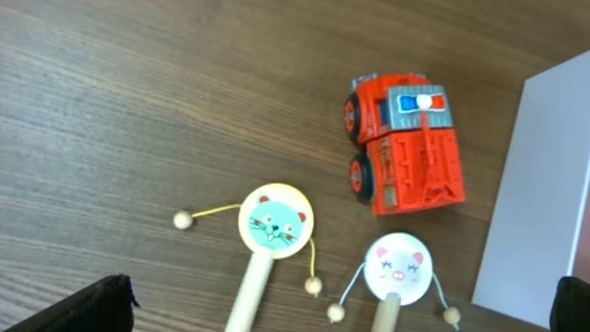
- If I tell the robot to shift its gripper leftward in the camera frame, will that help it reach the handle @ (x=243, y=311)?
1. yes 2. no
- 1
- If a box is put right beside the handle on its left-hand side in the picture, is it horizontally closer to the red toy car than the handle is?
1. yes 2. no
- 2
- Want the red toy car farther from the image centre? Push it from which side, right or left?
1. left 2. right
- 1
